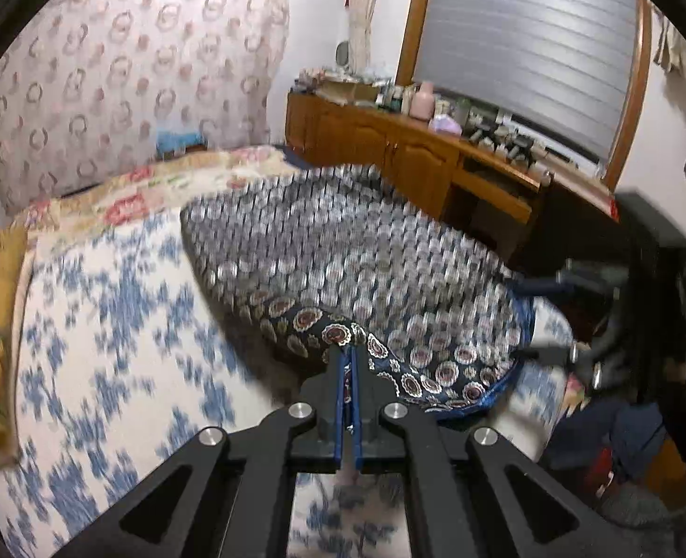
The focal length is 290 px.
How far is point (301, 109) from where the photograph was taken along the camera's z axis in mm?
1879

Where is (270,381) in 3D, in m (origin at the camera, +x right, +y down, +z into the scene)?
(-0.053, 0.074, 0.196)

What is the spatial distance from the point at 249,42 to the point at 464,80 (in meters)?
1.458

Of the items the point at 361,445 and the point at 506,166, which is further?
the point at 506,166

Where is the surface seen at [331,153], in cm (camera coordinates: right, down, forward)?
(-8.3, -84.1, 181.2)

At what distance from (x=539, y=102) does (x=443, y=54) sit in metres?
0.697

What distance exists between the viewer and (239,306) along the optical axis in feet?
0.667

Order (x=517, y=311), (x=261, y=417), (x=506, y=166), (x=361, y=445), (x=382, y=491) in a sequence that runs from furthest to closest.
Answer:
(x=506, y=166) > (x=517, y=311) > (x=261, y=417) > (x=382, y=491) > (x=361, y=445)

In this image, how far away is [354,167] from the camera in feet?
1.300

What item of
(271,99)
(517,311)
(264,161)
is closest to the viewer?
(517,311)

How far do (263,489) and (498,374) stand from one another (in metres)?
0.189

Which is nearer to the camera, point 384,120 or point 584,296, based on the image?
point 584,296

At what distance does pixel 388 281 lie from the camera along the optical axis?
273 mm

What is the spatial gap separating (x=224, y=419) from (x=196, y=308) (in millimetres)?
107

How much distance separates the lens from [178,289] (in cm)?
24.5

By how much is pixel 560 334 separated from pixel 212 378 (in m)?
0.370

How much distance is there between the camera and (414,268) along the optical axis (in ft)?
0.963

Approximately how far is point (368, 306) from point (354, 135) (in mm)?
1610

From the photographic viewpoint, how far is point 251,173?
44.94 inches

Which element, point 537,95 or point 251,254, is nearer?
point 251,254

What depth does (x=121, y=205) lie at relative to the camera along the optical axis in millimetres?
841

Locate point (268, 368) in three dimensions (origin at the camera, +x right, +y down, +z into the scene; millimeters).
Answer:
(-56, 67, 204)

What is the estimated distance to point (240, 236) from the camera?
11.26 inches
